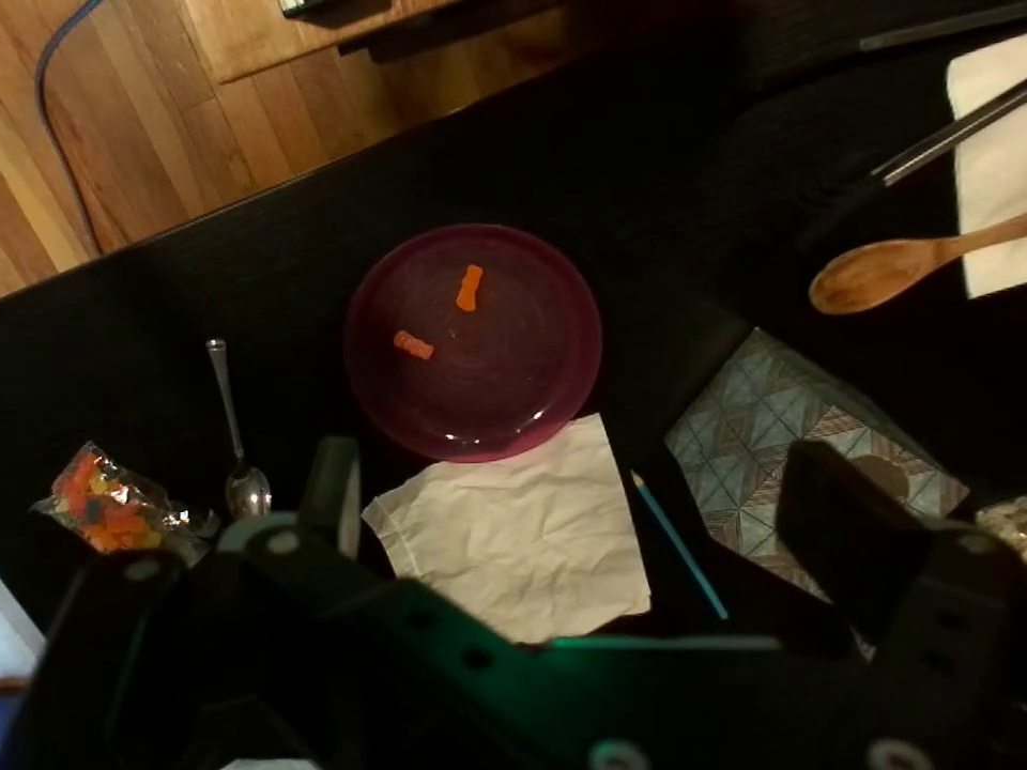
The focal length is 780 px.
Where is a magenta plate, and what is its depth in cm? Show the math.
Location: (475, 404)
Opposite edges: (345, 343), (600, 343)
Span in the image = 600 - 345 = 255 px
Physical span: about 18.5 cm
Depth = focal length * physical span / span in the image = 780 * 18.5 / 255 = 56.6 cm
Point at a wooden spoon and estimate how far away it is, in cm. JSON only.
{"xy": [874, 271], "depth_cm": 54.8}
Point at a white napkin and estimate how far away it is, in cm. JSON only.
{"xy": [508, 530], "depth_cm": 64.8}
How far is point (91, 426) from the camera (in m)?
0.625
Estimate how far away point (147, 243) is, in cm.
56.3
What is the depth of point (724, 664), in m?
0.093
